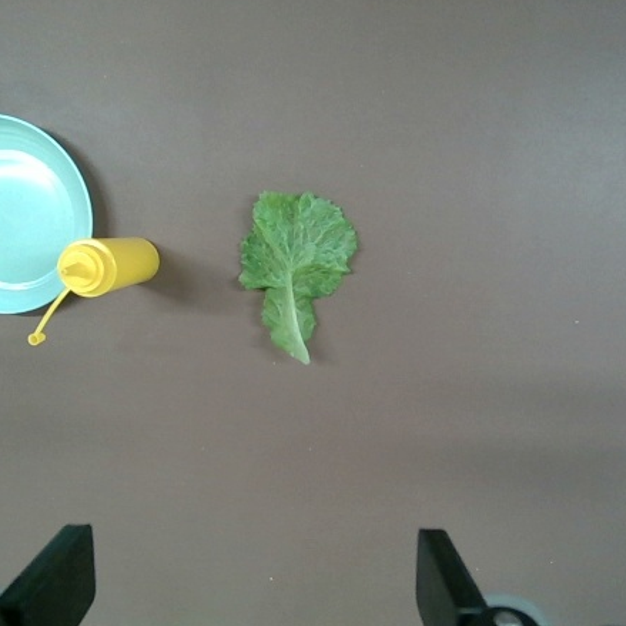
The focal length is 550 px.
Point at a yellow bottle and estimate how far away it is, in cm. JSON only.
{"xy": [96, 267], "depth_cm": 43.5}
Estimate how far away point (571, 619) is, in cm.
64.6
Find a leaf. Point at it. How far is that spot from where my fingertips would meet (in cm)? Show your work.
Where the fingertips would meet: at (261, 541), depth ~ 16.4 cm
Leaf: at (298, 248), depth ~ 56.0 cm
Ahead = object depth - fingertip depth = 56.0 - 16.4 = 39.6 cm
Right of the fingertips ~ 1.2 cm
Down from the fingertips ~ -15.3 cm
Total distance = sqrt(ahead**2 + right**2 + down**2) = sqrt(39.6**2 + 1.2**2 + (-15.3)**2) = 42.5 cm
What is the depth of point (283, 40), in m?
0.535
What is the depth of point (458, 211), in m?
0.561
